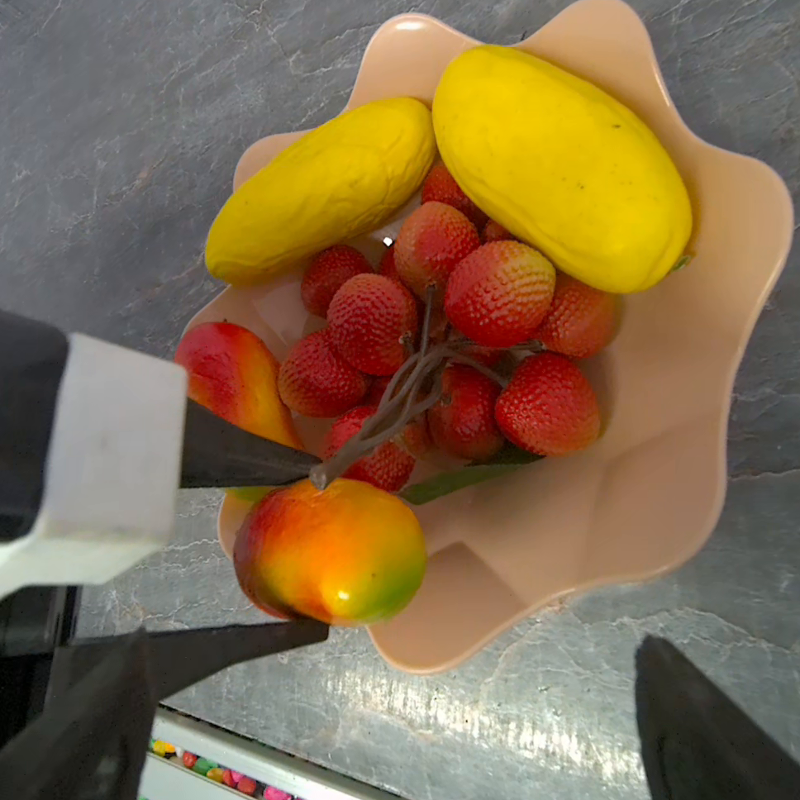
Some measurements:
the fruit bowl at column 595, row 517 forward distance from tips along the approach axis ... 89 mm.
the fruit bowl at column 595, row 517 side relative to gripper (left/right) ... Right.
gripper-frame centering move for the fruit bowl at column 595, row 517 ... Right 74 mm, then down 49 mm.
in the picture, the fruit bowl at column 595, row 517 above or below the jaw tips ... Above.
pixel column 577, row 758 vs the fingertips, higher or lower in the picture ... Lower.
